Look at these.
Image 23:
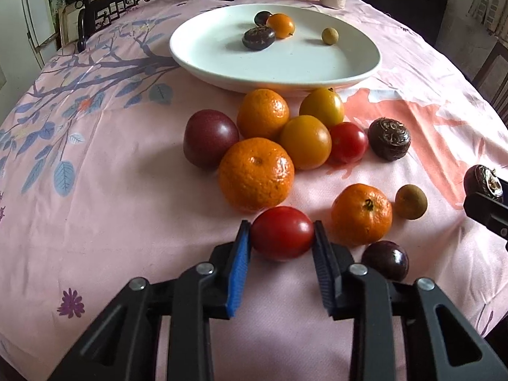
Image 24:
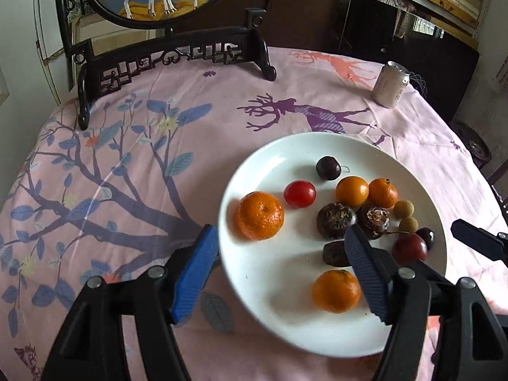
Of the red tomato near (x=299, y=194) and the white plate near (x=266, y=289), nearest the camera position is the white plate.
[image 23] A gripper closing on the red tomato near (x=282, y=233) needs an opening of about 3.1 centimetres.
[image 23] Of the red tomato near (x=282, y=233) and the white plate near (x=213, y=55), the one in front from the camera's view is the red tomato.
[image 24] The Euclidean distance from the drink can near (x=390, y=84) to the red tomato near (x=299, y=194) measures 33.4 centimetres.
